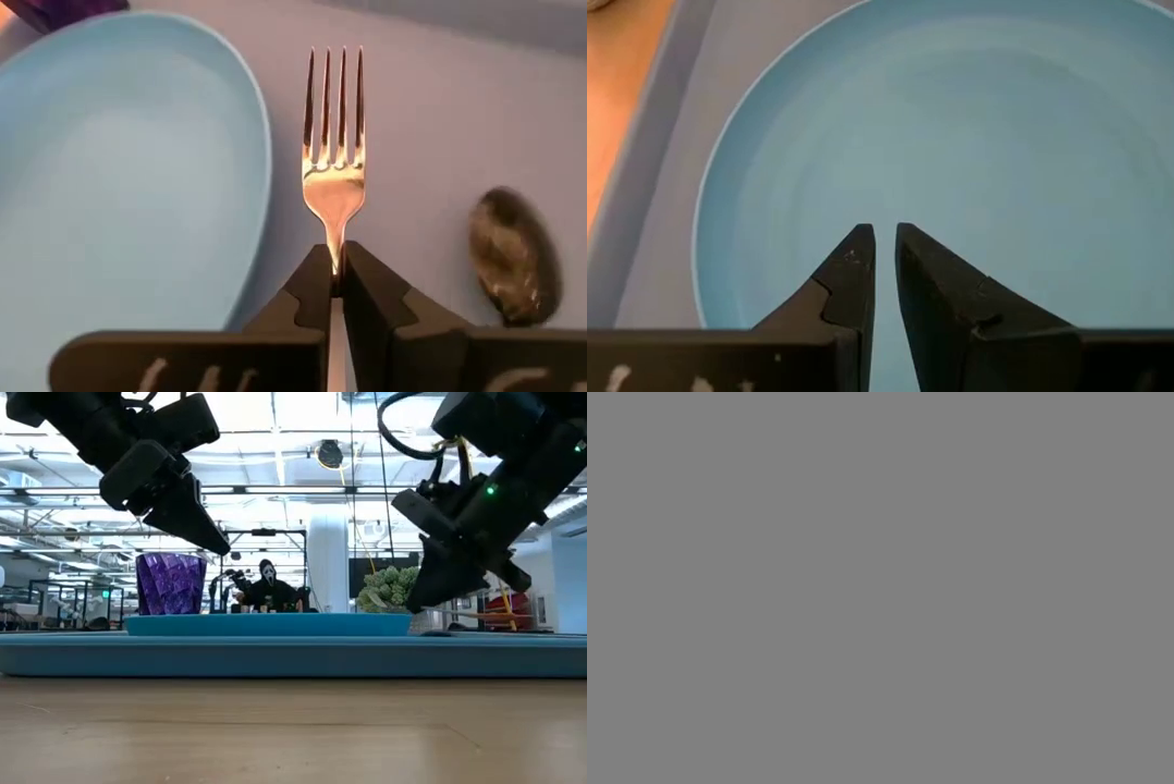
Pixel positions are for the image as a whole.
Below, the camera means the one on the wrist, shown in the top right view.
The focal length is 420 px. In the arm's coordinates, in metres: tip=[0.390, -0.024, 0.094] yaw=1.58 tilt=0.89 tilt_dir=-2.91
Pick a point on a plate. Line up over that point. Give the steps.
Plate: pixel (995, 161)
Where the gripper would land: (922, 315)
Error right in the image ≈ 0.043 m
Error up in the image ≈ 0.072 m
Image right, in the arm's axes = (cos(yaw), sin(yaw)) = (cos(1.58), sin(1.58)) = (-0.009, 1.000)
Image up, in the arm's axes = (-sin(yaw), cos(yaw)) = (-1.000, -0.009)
Move = error right × image right + error up × image up = 0.043 × (-0.009, 1.000) + 0.072 × (-1.000, -0.009) = (-0.072, 0.042) m
Goal = tip + move = (0.390, -0.024) + (-0.072, 0.042) = (0.318, 0.018) m
Distance to move = √((-0.072)² + 0.042²) = 0.083 m
Lined up to begin with (within 0.02 m)? 0.083 ≥ 0.02, so no
